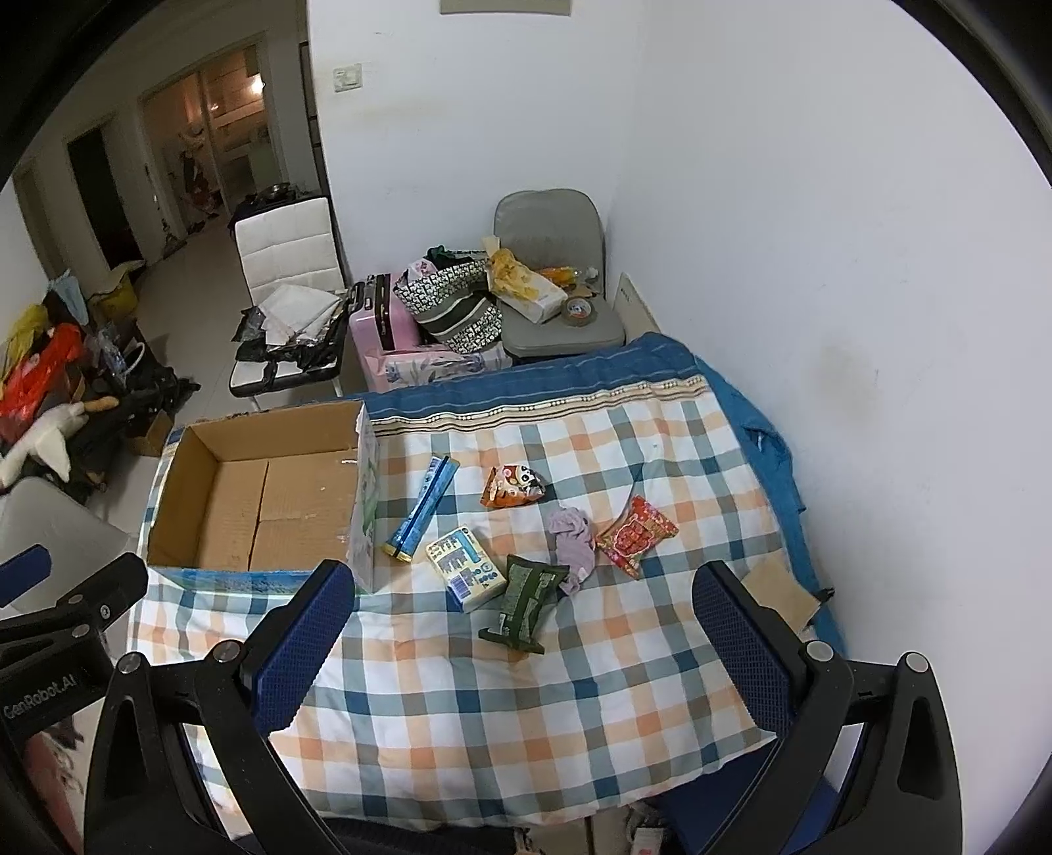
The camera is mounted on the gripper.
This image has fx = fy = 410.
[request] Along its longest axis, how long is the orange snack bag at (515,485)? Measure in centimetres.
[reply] 8.1 centimetres
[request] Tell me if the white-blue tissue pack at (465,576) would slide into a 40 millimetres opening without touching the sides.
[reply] nope
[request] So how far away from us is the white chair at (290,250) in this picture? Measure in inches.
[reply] 45.1 inches
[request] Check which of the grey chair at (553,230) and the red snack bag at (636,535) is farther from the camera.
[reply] the grey chair
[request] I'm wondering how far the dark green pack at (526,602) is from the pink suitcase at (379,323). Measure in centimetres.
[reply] 106.2 centimetres
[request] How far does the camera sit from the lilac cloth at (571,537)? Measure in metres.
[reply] 0.499 metres
